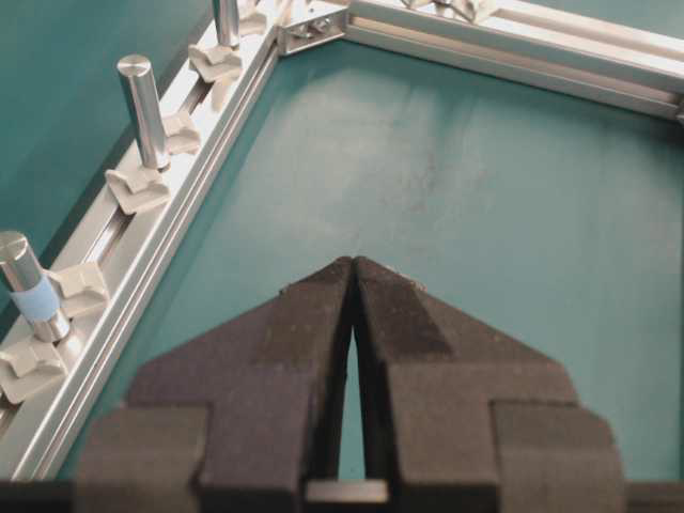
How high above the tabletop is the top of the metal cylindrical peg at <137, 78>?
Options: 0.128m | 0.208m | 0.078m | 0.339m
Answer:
0.078m
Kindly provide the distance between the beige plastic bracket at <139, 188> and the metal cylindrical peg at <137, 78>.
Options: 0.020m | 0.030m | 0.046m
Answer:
0.046m
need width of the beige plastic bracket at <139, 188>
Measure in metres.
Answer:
0.019m
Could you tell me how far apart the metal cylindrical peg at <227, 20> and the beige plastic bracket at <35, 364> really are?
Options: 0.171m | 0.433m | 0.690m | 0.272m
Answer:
0.171m
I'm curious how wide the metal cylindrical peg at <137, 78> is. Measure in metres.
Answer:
0.011m
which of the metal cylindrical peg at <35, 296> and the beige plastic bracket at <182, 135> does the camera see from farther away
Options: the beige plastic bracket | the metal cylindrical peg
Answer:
the beige plastic bracket
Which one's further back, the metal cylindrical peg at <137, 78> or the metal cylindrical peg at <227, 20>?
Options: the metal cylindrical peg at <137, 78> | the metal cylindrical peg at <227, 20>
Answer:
the metal cylindrical peg at <227, 20>
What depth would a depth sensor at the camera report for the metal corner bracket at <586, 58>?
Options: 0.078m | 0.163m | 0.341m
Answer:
0.341m
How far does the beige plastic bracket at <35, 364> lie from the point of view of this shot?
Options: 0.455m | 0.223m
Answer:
0.223m
